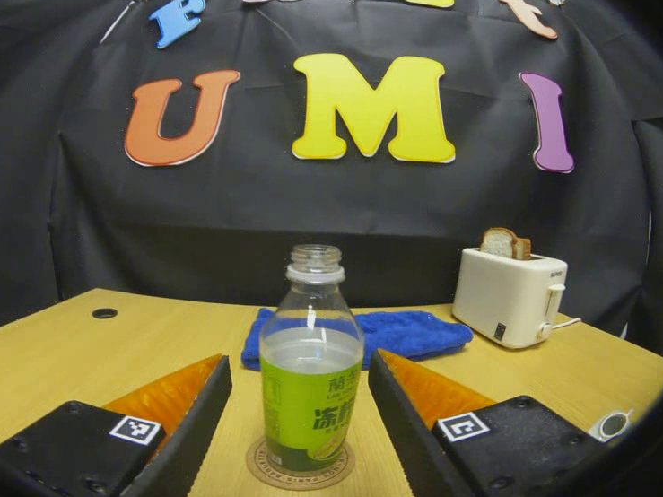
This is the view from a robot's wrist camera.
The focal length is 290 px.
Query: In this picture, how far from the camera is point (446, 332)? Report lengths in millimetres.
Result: 387 millimetres.
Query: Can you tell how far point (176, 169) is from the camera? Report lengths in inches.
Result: 20.1 inches.
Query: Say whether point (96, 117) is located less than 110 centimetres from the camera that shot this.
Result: Yes.
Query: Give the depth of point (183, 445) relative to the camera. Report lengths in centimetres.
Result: 6.6 centimetres.
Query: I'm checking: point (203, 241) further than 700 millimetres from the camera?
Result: No.
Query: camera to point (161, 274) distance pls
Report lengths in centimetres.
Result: 53.7 centimetres.
